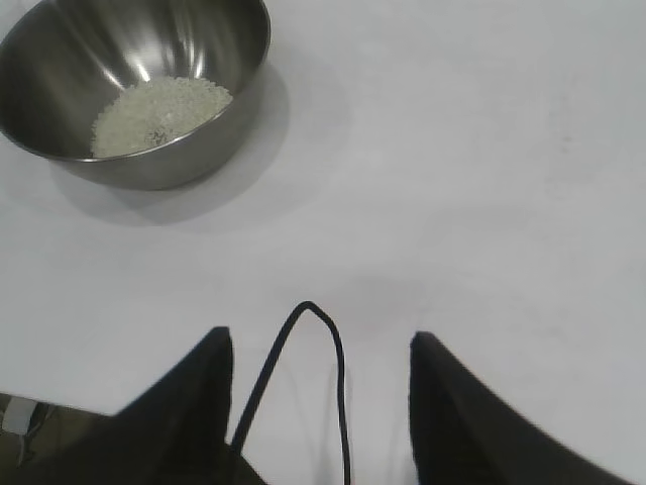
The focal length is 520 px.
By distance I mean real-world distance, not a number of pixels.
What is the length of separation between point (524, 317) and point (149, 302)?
0.786 ft

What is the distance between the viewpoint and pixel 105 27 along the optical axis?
1.372 feet

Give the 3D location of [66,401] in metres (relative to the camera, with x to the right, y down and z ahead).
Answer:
(-0.157, 0.103, 0.316)

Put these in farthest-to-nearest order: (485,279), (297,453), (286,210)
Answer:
(286,210) → (485,279) → (297,453)

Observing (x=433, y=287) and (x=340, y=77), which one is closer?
(x=433, y=287)

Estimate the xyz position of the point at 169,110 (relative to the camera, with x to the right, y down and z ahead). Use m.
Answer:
(-0.127, -0.097, 0.418)

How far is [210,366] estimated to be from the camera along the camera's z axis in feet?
0.326

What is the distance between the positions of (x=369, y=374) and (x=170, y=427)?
0.789 ft

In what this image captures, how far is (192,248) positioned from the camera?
14.35 inches

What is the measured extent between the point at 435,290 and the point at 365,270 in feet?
0.153

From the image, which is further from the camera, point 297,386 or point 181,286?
point 181,286

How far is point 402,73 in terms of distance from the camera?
43.4 cm

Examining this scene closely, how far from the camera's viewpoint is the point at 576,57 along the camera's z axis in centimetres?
42.5

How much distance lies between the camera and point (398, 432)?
29.0 cm

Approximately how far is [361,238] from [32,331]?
22.5cm

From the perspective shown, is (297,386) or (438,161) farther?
(438,161)

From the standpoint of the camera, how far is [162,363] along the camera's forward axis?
32.3cm

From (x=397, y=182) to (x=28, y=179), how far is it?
287 mm

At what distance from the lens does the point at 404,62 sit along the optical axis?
0.441 meters

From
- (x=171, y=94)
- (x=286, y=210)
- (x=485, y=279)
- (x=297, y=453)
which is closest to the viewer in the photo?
(x=297, y=453)

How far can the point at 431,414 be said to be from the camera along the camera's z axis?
10.2cm

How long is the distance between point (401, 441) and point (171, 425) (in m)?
0.235

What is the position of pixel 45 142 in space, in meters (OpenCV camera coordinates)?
(-0.192, -0.061, 0.358)
